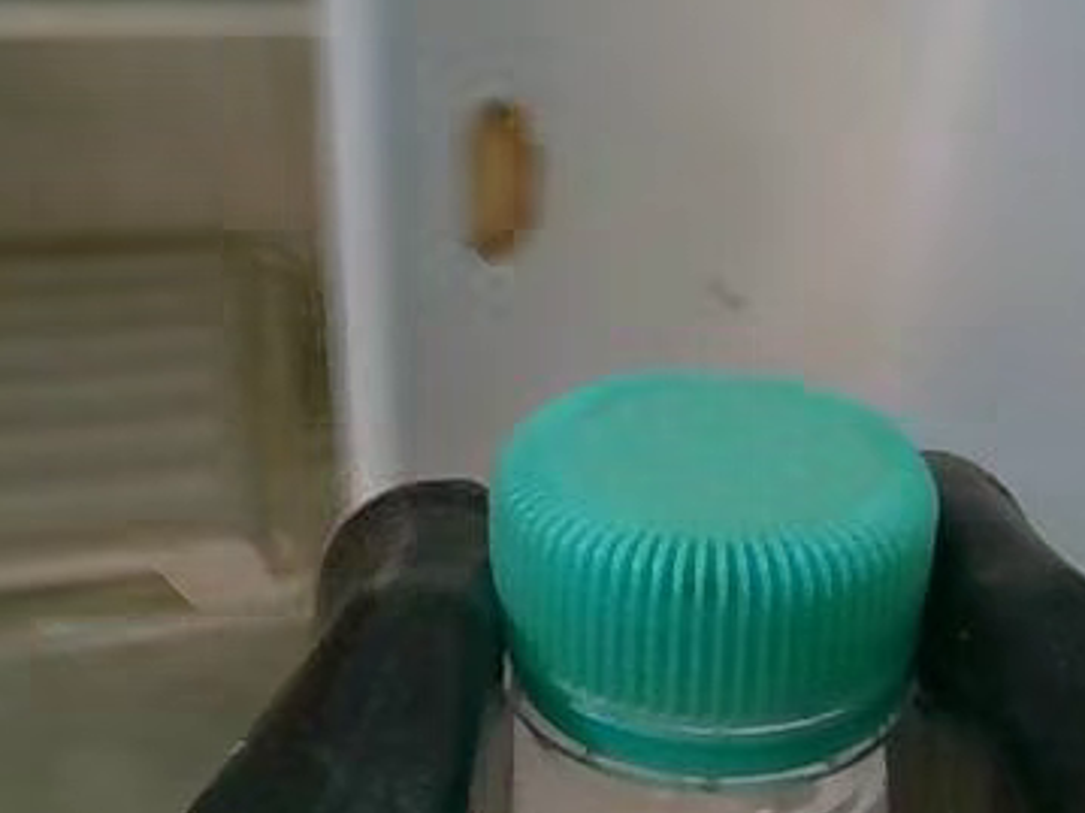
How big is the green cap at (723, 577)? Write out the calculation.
Physical size ≈ 2.7 cm
Endpoints: (493, 554), (923, 597)
Size in the image = √((923 - 493)² + (597 - 554)²) = 432 px
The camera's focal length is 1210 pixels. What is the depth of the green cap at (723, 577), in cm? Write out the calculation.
Distance from the camera = focal length × physical size / size in the image = 1210 × 2.7 / 432 = 7.6 cm
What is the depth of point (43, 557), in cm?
37.7
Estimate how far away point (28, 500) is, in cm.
39.9
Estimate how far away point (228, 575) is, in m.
0.387
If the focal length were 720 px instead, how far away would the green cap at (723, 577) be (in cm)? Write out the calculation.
Distance from the camera = focal length × physical size / size in the image = 720 × 2.7 / 432 = 4.5 cm
